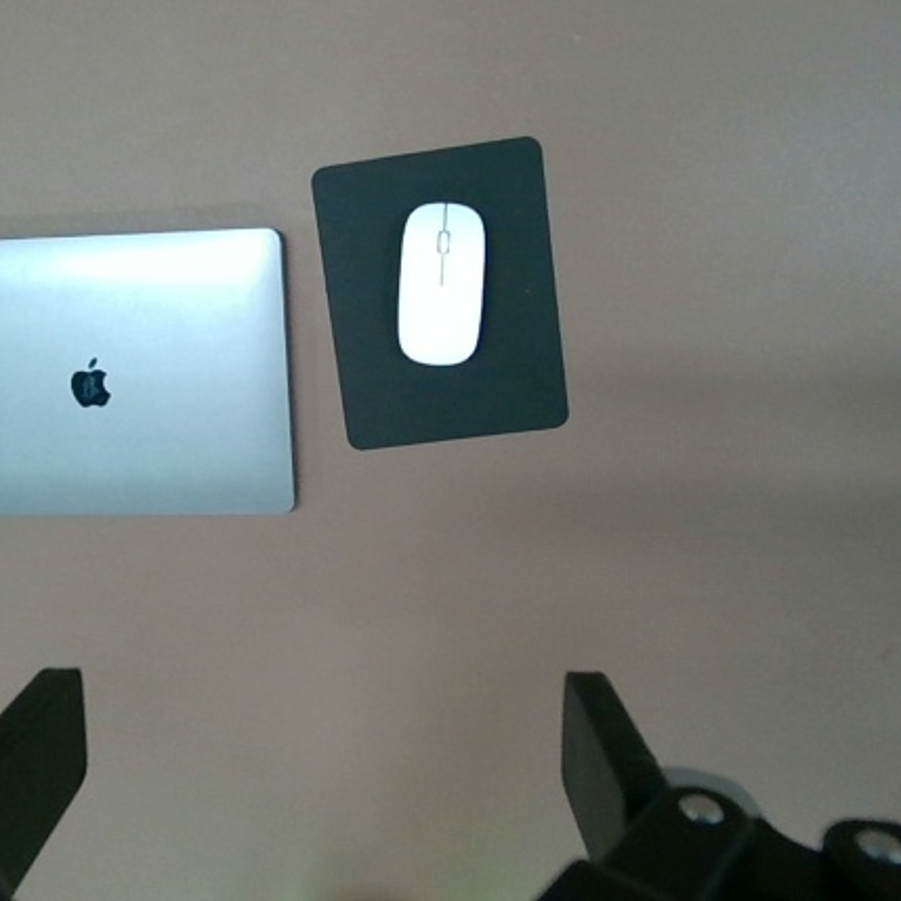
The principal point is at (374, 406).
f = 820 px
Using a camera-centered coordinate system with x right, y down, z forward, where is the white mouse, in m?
0.049, -0.119, 0.565
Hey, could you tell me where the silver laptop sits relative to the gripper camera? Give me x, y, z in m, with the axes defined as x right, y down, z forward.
-0.213, -0.023, 0.609
